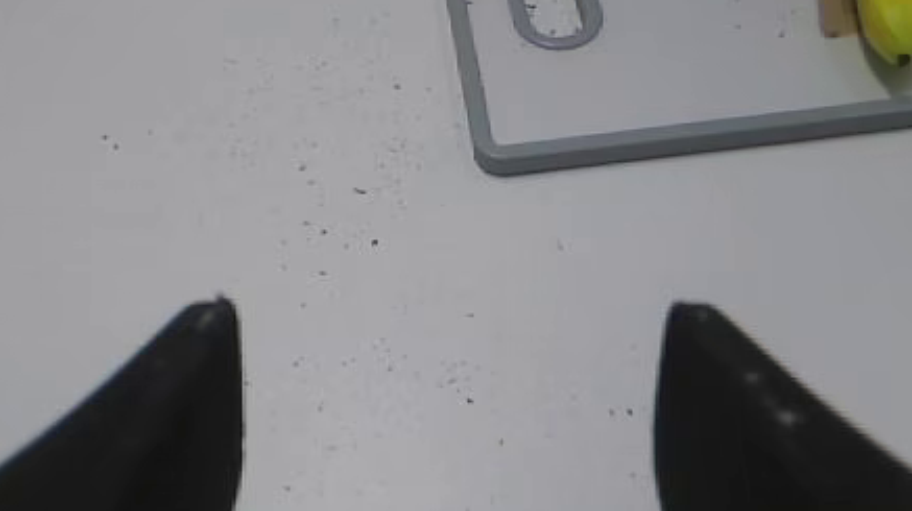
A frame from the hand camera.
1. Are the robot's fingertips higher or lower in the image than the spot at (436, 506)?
higher
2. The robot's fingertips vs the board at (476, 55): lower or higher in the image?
lower
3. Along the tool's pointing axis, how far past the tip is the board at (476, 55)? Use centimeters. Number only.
33.0
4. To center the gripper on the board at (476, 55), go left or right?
right
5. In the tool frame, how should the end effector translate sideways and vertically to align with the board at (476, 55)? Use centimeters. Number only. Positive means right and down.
[1.7, 6.4]
